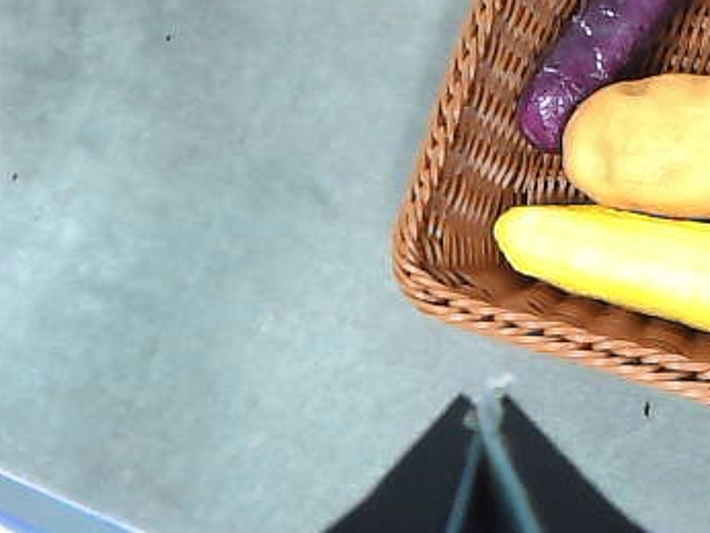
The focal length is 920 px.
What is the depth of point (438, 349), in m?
0.438
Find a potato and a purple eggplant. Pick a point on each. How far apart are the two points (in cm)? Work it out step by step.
Potato: at (667, 144), depth ≈ 35.5 cm
Purple eggplant: at (622, 21), depth ≈ 39.2 cm
Offset across the image ≈ 5.7 cm
Depth offset = 39.2 − 35.5 = 3.7 cm
Straight-line distance = √(offset across the image² + depth offset²) = √(5.7² + 3.7²) = 6.8 cm
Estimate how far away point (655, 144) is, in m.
0.356
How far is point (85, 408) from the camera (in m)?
0.488
